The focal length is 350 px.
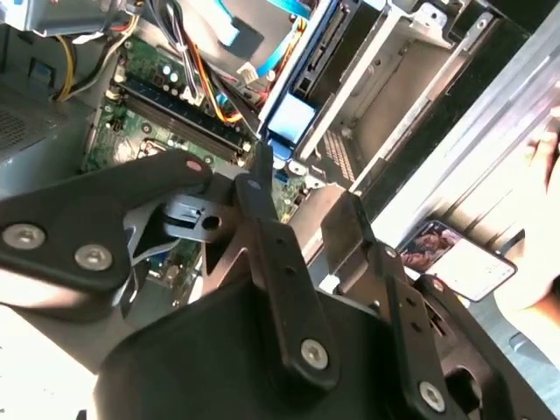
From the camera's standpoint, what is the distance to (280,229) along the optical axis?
9.2cm

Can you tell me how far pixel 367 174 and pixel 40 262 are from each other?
0.202m

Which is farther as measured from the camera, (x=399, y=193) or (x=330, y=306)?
(x=399, y=193)

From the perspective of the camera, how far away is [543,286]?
0.485 metres

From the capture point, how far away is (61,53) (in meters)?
0.356

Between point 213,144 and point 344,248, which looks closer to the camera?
point 344,248

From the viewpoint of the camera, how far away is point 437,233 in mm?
436

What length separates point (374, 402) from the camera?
0.067 metres

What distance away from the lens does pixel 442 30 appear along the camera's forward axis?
196 millimetres

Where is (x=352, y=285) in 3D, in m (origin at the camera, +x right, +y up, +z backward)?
(0.024, -0.025, -0.112)

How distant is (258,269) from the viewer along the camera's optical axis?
80 mm

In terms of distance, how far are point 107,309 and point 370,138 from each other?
0.293m

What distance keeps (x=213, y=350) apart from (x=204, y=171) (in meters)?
0.059

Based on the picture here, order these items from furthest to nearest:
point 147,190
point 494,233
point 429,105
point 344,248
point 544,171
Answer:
1. point 494,233
2. point 544,171
3. point 429,105
4. point 344,248
5. point 147,190

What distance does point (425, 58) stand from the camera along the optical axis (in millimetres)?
277

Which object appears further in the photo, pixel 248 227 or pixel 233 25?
pixel 233 25

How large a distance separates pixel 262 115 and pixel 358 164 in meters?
0.115

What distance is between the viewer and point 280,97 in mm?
230

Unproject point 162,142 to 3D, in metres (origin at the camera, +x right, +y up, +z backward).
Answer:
(-0.131, 0.074, -0.388)

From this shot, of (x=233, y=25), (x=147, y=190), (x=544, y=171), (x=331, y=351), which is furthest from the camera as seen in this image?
(x=544, y=171)

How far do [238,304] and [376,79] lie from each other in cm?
33.8

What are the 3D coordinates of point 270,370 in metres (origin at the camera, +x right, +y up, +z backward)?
(-0.001, -0.030, -0.063)
